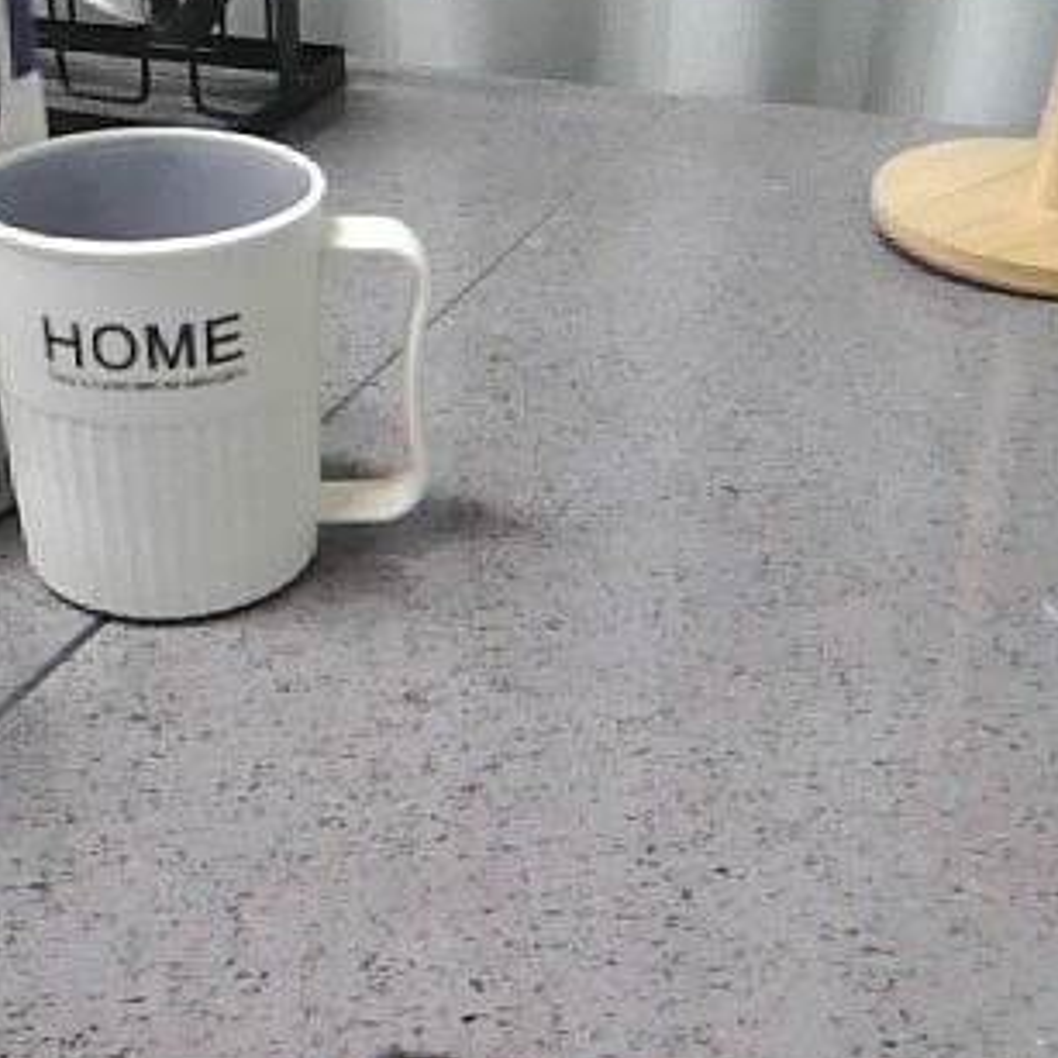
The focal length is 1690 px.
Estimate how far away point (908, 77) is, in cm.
75.2
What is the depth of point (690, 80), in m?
0.783
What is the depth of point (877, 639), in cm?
40.8
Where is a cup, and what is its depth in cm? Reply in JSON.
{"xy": [149, 256], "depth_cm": 35.6}
